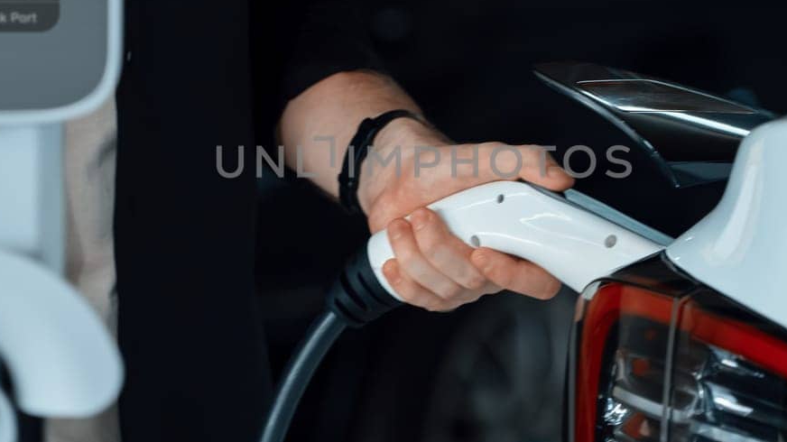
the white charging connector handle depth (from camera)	1.5 m.
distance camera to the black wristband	1.7 m.
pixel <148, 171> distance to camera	1.7 m.
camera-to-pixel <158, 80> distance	1.7 m.
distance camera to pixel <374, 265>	1.6 m.
